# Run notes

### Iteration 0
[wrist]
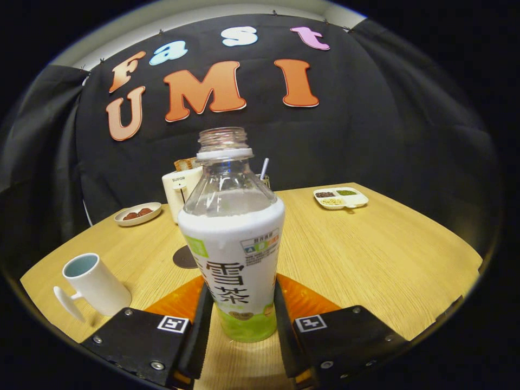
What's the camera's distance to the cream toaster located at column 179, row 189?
0.418 m
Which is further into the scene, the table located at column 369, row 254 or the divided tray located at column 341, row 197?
the divided tray
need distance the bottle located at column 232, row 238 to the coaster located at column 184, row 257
0.267 m
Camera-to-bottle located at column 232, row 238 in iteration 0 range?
0.076 m
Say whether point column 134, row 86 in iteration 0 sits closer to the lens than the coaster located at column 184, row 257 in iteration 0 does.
nope

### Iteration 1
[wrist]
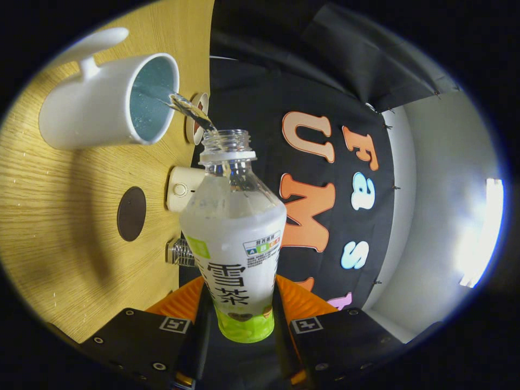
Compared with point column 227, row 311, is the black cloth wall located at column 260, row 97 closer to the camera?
nope
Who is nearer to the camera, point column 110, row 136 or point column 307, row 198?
point column 110, row 136
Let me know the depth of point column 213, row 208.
0.080 m
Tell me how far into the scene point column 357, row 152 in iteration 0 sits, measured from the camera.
0.652 m

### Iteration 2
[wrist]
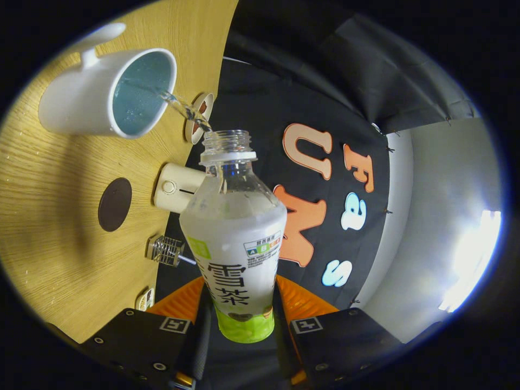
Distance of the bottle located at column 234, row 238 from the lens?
0.075 m
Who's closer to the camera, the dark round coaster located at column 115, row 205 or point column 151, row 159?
the dark round coaster located at column 115, row 205
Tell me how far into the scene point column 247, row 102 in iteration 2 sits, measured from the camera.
0.742 m
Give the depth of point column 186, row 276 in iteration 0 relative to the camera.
0.234 m
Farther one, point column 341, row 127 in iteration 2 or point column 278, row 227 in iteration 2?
point column 341, row 127 in iteration 2
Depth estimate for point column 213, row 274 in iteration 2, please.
0.088 m
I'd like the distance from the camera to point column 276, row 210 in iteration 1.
0.087 m
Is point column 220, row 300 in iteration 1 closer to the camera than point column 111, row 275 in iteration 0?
yep
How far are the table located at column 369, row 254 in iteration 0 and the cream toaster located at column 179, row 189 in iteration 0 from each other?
0.444 m
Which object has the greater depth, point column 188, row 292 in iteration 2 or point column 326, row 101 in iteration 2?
point column 326, row 101 in iteration 2
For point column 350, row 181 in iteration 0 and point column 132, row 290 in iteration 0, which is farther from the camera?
point column 350, row 181 in iteration 0
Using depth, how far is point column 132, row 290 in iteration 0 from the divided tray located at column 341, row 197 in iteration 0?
0.531 m
